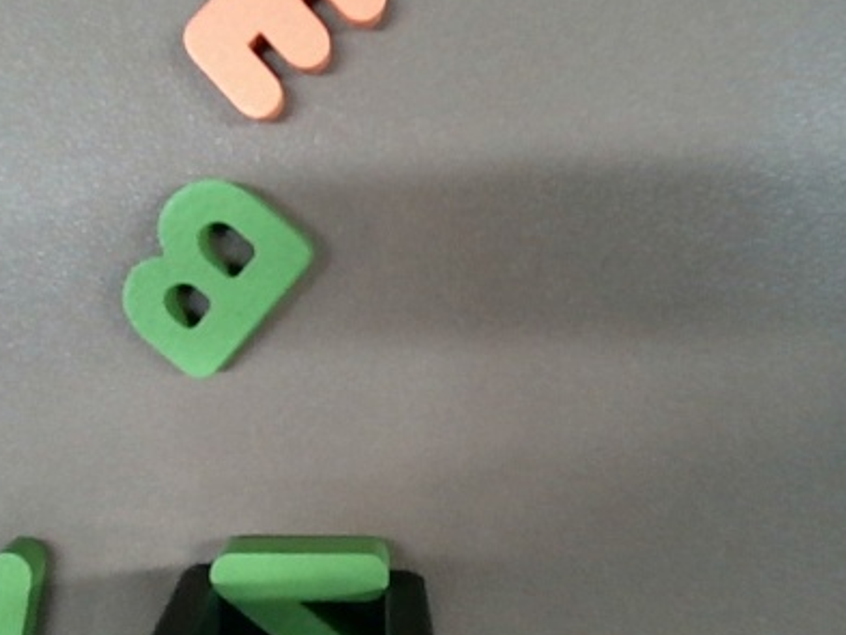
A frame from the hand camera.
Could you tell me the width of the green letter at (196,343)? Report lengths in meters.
My estimate is 0.03 m.
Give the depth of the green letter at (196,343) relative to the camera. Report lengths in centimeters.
15 cm or so.
